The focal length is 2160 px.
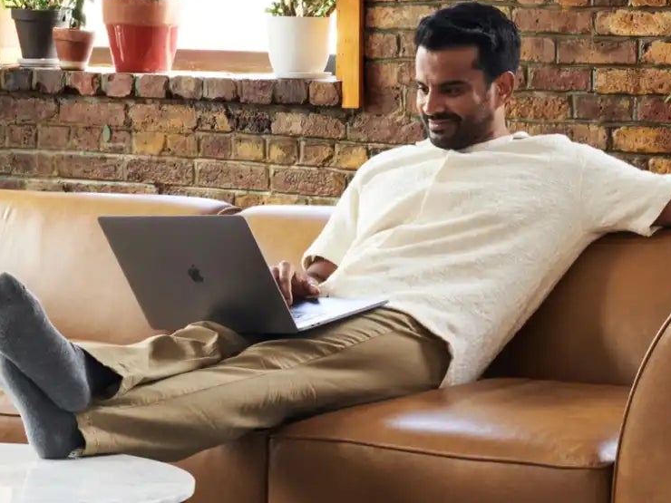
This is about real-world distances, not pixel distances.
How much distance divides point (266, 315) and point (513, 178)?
630mm

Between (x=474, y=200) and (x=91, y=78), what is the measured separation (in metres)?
2.00

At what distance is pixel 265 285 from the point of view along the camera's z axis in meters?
3.60

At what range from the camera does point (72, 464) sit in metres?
3.22

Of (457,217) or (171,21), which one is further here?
(171,21)

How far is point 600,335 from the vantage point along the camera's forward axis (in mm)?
3978

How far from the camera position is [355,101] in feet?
17.8

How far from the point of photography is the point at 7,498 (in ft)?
9.62

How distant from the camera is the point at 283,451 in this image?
3.61 meters

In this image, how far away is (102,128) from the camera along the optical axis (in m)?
5.82

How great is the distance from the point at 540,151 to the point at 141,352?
37.3 inches

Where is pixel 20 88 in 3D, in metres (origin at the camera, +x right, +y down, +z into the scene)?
(-0.86, -0.45, 5.89)

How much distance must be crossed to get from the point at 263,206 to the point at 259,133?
0.96 meters

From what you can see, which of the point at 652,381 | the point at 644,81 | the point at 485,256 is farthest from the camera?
the point at 644,81

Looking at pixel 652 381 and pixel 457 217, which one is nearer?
pixel 652 381

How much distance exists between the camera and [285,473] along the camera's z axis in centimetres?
361

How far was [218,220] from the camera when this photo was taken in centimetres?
357

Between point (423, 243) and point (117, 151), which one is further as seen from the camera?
point (117, 151)

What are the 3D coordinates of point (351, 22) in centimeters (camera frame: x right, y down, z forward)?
(4, -57, 541)

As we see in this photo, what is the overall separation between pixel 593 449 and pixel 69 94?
2847 millimetres

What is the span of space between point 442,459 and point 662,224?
2.68ft

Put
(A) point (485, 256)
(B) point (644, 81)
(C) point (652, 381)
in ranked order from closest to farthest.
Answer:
(C) point (652, 381), (A) point (485, 256), (B) point (644, 81)

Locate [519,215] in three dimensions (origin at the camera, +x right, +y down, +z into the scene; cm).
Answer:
(34, -7, 399)
